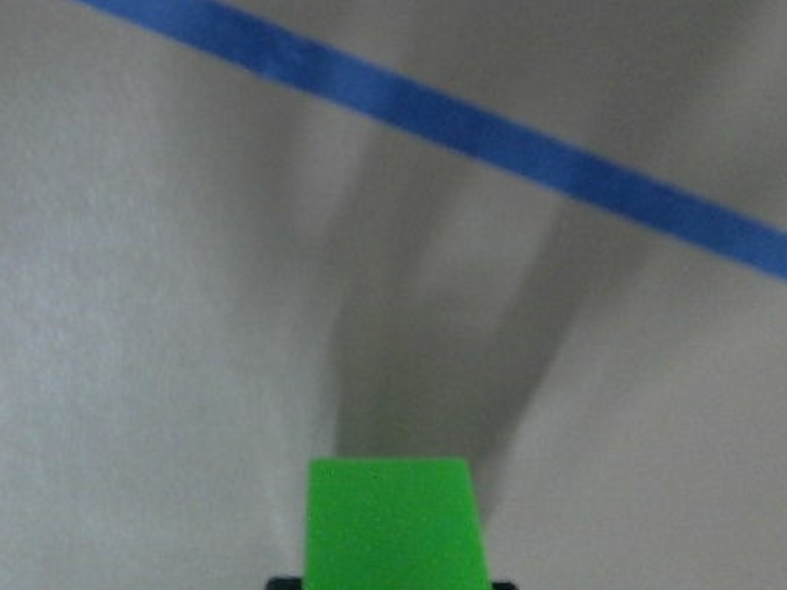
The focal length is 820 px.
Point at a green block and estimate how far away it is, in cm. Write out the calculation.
Position in the image: (390, 523)
Endpoints: (307, 533), (479, 533)
Apparent span = 479 − 307 = 172 px
Actual span ≈ 3.0 cm
Depth = focal length × actual span ÷ apparent span = 820 × 3.0 ÷ 172 = 14.3 cm
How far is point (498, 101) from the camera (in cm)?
16.6
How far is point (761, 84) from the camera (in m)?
0.167
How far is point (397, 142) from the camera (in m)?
0.168
